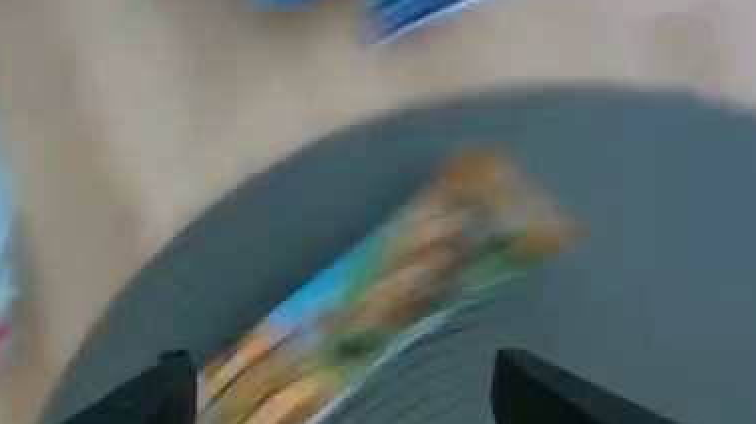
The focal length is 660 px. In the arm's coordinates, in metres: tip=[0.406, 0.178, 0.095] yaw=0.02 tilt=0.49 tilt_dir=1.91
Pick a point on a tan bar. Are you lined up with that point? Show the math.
Tan bar: pixel (385, 298)
Where the gripper would land: (383, 369)
Error right in the picture ≈ 0.000 m
Error up in the picture ≈ 0.022 m
Picture right, in the arm's axes = (cos(yaw), sin(yaw)) = (cos(0.02), sin(0.02)) = (1.000, 0.020)
Picture up, in the arm's axes = (-sin(yaw), cos(yaw)) = (-0.020, 1.000)
Move = error right * picture right + error up * picture up = 0.000 * (1.000, 0.020) + 0.022 * (-0.020, 1.000) = (0.000, 0.022) m
Target = tip + move = (0.406, 0.178) + (0.000, 0.022) = (0.406, 0.200) m
Length of the move = sqrt(0.000^2 + 0.022^2) = 0.022 m
Lined up (within 0.02 m)? 0.022 >= 0.02, so no
